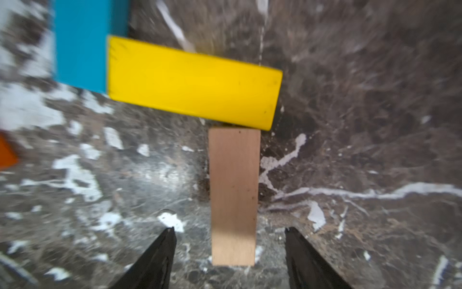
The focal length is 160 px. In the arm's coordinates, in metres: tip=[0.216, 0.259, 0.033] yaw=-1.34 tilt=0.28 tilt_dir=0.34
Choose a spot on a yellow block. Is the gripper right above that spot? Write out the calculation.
Yellow block: at (161, 77)
Spot straight below the gripper: (230, 225)
Gap right in the image ≈ -0.037 m
Gap up in the image ≈ 0.084 m
Image right, in the arm's axes = (cos(yaw), sin(yaw)) = (cos(-1.34), sin(-1.34)) = (0.229, -0.973)
Image up, in the arm's axes = (-sin(yaw), cos(yaw)) = (0.973, 0.229)
Move = gap right × image right + gap up × image up = -0.037 × (0.229, -0.973) + 0.084 × (0.973, 0.229) = (0.073, 0.055) m
New position = tip + move = (0.216, 0.259) + (0.073, 0.055) = (0.289, 0.314) m
Length of the move = √(0.073² + 0.055²) = 0.091 m
Lined up (within 0.02 m)? 0.091 ≥ 0.02, so no
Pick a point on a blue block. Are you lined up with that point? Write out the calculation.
Blue block: at (87, 20)
Spot straight below the gripper: (230, 225)
Gap right in the image ≈ -0.071 m
Gap up in the image ≈ 0.107 m
Image right, in the arm's axes = (cos(yaw), sin(yaw)) = (cos(-1.34), sin(-1.34)) = (0.229, -0.973)
Image up, in the arm's axes = (-sin(yaw), cos(yaw)) = (0.973, 0.229)
Move = gap right × image right + gap up × image up = -0.071 × (0.229, -0.973) + 0.107 × (0.973, 0.229) = (0.088, 0.094) m
New position = tip + move = (0.216, 0.259) + (0.088, 0.094) = (0.304, 0.353) m
Length of the move = √(0.088² + 0.094²) = 0.129 m
Lined up (within 0.02 m)? 0.129 ≥ 0.02, so no
